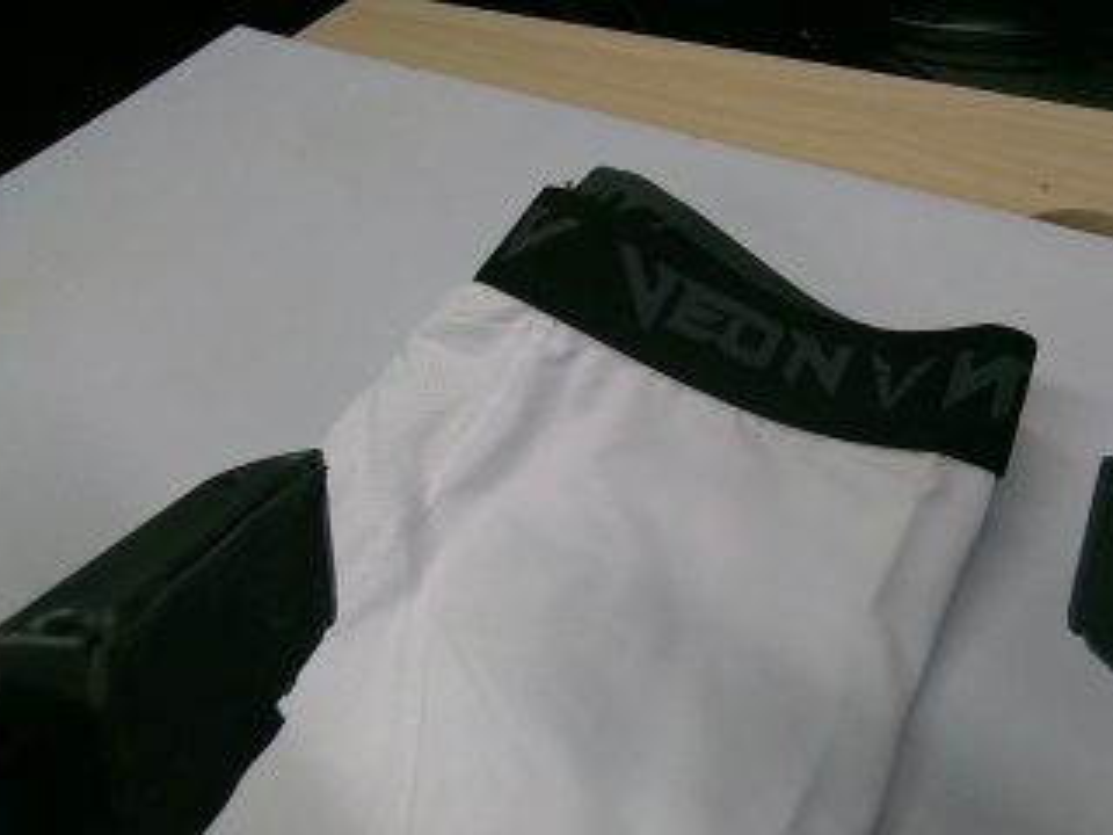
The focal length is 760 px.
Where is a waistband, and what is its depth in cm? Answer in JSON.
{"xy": [613, 259], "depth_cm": 20.9}
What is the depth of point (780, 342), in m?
0.200
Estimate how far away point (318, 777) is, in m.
0.181
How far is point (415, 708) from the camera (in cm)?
18.6
